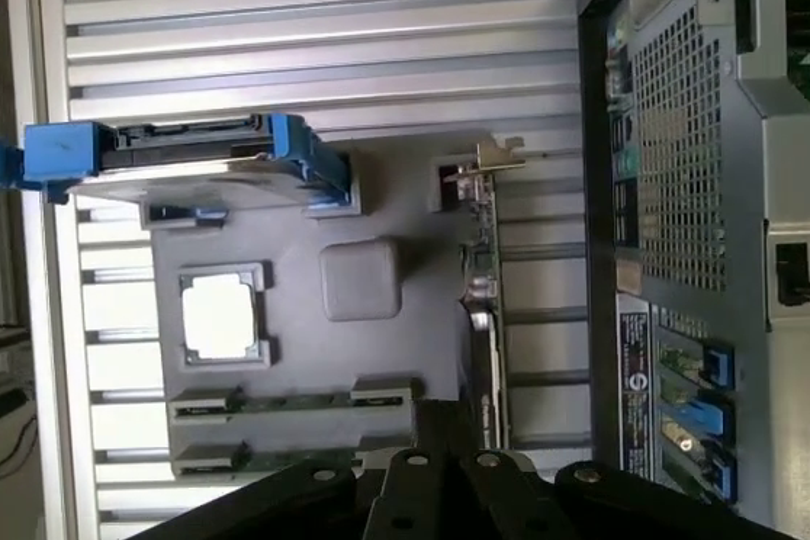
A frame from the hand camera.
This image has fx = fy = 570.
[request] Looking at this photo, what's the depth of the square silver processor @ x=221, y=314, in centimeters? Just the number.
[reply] 34.6
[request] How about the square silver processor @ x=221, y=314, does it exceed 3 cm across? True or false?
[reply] true
